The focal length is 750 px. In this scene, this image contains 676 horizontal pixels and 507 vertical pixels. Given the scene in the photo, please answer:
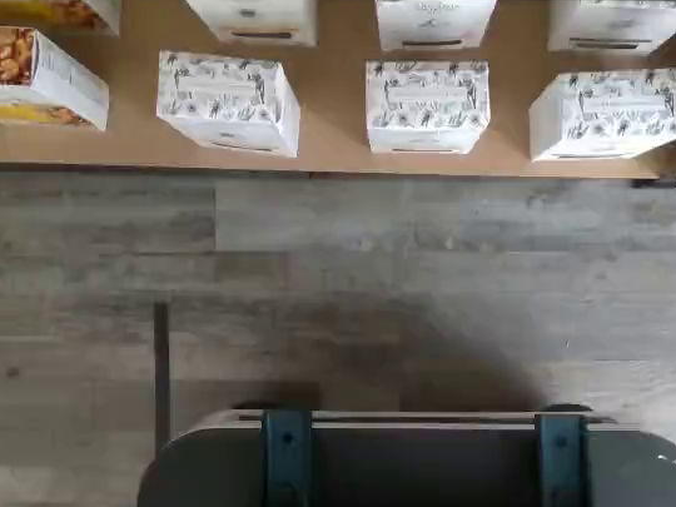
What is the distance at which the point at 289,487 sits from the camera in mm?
648

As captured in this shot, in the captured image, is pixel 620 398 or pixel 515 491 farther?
pixel 620 398

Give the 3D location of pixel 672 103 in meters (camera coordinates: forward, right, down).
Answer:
(0.728, 0.325, -0.146)

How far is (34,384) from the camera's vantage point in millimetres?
1035

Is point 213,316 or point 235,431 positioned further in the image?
point 213,316

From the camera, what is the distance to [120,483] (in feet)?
3.358

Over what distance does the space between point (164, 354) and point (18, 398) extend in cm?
20.6

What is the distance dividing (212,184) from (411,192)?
26.7 cm

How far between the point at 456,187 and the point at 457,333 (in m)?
0.194

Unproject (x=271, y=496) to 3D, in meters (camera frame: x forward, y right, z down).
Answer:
(0.649, -0.057, 0.209)

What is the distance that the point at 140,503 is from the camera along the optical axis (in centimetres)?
68.0

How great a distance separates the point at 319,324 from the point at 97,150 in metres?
0.358

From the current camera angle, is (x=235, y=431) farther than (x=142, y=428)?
No

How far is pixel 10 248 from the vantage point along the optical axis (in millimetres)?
1040

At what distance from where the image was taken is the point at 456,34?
0.863 meters

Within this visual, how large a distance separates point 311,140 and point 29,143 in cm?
35.3

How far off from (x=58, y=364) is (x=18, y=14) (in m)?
0.447

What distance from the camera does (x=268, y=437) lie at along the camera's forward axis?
656 millimetres

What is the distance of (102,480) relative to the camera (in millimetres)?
1025

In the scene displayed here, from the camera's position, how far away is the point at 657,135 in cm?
73.3

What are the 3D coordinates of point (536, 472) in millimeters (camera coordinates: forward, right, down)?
(673, 179, 198)
